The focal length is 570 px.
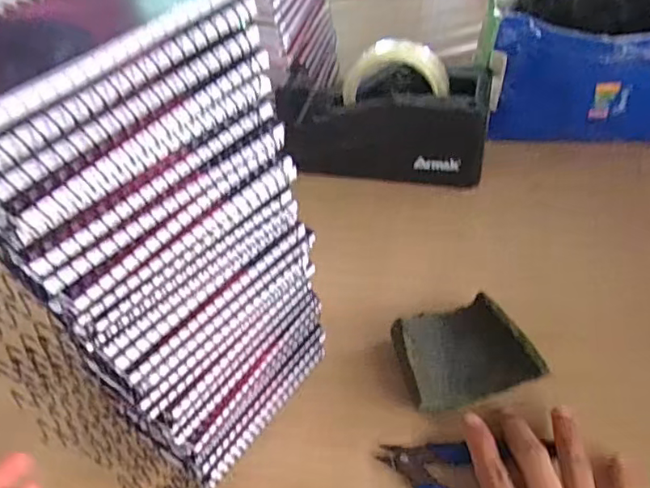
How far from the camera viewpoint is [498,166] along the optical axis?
0.562 m

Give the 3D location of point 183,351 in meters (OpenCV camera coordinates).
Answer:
(-0.075, 0.057, 0.300)

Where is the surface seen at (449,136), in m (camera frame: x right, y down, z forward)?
(0.114, -0.098, 0.519)

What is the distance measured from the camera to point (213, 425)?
0.348 metres

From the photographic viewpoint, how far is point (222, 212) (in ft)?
0.901

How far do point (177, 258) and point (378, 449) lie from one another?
0.202 m

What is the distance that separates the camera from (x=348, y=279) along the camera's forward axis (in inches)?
19.60

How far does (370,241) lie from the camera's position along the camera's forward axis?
51.6cm

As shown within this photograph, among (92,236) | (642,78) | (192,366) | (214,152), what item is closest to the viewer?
(92,236)

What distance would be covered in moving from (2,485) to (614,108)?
553 mm

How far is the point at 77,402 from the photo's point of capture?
266 mm

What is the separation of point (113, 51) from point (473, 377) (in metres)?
0.304

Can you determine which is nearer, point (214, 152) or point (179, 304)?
point (214, 152)

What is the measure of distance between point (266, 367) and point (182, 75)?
212 mm

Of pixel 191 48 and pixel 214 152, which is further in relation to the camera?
pixel 214 152

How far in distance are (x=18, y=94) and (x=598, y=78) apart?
456mm

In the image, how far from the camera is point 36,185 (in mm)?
202

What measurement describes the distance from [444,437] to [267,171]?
0.217m

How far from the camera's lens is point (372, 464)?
377 millimetres

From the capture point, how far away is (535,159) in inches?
22.12

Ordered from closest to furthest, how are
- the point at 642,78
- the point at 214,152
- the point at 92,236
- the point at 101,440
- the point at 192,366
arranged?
the point at 92,236
the point at 214,152
the point at 101,440
the point at 192,366
the point at 642,78

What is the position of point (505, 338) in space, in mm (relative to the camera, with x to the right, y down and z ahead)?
(127, 67, 400)

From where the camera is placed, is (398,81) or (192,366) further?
(398,81)
